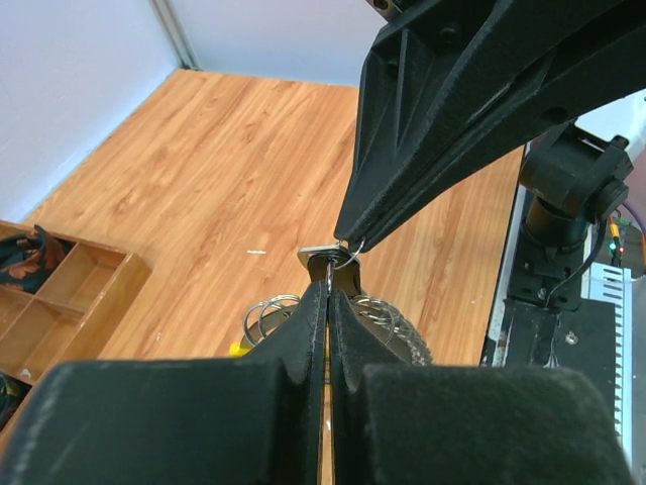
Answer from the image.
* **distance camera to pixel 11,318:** 20.0 in
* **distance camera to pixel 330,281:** 5.7 in
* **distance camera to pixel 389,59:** 6.2 in
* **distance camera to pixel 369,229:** 5.8 in
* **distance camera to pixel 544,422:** 1.2 in
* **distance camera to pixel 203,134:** 27.2 in
